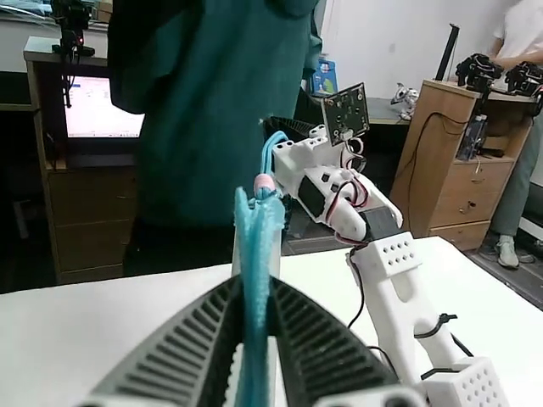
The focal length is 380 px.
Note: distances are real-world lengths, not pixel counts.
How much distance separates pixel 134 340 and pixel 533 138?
7.867 feet

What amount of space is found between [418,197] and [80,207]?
5.553 feet

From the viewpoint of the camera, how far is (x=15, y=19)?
1.881 meters

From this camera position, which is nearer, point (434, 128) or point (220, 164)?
point (220, 164)

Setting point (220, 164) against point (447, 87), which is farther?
point (447, 87)

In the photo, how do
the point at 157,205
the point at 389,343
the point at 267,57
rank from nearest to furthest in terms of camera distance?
the point at 389,343
the point at 267,57
the point at 157,205

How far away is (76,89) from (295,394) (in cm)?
144.9

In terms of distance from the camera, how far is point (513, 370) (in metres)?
0.563

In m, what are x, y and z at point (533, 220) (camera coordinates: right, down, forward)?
(1.694, 0.105, 2.486)

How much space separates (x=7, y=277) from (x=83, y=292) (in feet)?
3.803

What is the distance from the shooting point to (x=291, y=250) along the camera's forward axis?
2.022 meters

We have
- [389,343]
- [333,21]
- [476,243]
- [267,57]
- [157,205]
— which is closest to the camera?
[389,343]

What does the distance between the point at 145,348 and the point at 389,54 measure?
10.602ft

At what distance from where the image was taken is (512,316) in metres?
0.685

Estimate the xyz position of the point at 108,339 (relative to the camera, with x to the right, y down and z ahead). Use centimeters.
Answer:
(-22.3, 18.5, 52.6)

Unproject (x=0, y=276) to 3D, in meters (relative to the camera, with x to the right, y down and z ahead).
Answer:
(-1.054, 0.281, 1.491)

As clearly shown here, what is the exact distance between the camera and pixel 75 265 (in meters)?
1.371

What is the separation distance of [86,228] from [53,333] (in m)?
0.881

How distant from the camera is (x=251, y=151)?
74.9 centimetres

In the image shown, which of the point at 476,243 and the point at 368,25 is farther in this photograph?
the point at 368,25

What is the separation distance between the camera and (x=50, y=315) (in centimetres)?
55.4

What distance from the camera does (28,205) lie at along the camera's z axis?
5.369 feet

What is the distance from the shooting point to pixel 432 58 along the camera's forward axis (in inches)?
120.50
